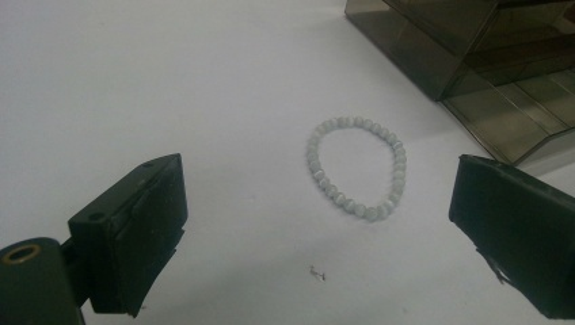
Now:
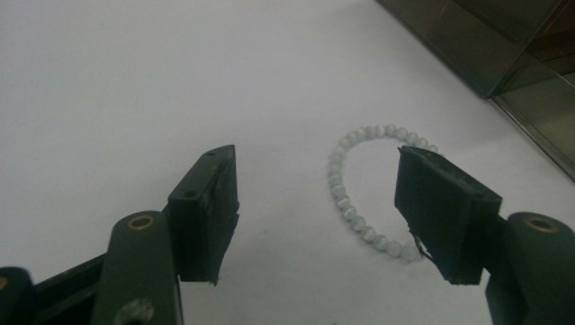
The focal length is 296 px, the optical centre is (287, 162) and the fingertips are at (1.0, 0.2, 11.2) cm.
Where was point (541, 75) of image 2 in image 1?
[478, 85]
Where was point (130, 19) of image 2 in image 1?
[128, 22]
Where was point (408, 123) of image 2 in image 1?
[373, 117]
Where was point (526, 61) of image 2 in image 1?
[465, 71]
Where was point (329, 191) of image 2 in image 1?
[306, 167]
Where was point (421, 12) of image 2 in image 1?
[384, 30]
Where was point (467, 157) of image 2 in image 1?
[420, 145]
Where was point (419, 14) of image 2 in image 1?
[383, 31]
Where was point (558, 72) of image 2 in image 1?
[491, 83]
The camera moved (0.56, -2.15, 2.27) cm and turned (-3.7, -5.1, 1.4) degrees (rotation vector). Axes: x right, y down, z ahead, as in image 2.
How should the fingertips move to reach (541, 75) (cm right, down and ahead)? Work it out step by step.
Same point in image 1: (478, 85)
Lens distortion: small
Corrected for the turn = (478, 85) rotated by (3.7, 5.1, -1.4) degrees = (520, 53)
Disparity in y = 53 - 75 = -22 px
Pixels from centre = 53 - 162 = -109 px
Depth = (focal length * move down - pixels from centre * move ahead) / disparity = (296 * (-2.15) - (-109) * 2.27) / (-22) = (-636.4 - (-247.43)) / (-22) = -388.97 / (-22) = 17.7 cm
Right of the camera ≈ 15.4 cm
Down from the camera ≈ -5.3 cm
From the fingertips = (right, down, depth) - fingertips = (15.4, -5.3, 17.7) - (1.0, 0.2, 11.2) = (14.4, -5.5, 6.5) cm
If I closed now, would that point be between the fingertips? no
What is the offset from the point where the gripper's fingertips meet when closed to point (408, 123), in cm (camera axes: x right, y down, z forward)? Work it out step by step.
Same point in image 1: (373, 117)
Lens distortion: small
Corrected for the turn = (373, 117) rotated by (3.7, 5.1, -1.4) degrees = (402, 93)
Disparity in y = 93 - 123 = -30 px
Pixels from centre = 93 - 162 = -69 px
Depth = (focal length * move down - pixels from centre * move ahead) / disparity = (296 * (-2.15) - (-69) * 2.27) / (-30) = (-636.4 - (-156.63)) / (-30) = -479.77 / (-30) = 16.0 cm
Right of the camera = (x - centre x) * depth / focal length = (408 - 287) * 16.0 / 296 = 6.5 cm
Down from the camera = (y - centre y) * depth / focal length = (123 - 162) * 16.0 / 296 = -2.1 cm
From the fingertips = (right, down, depth) - fingertips = (6.5, -2.1, 16.0) - (1.0, 0.2, 11.2) = (5.5, -2.3, 4.8) cm
If I closed now, would that point be between the fingertips? no
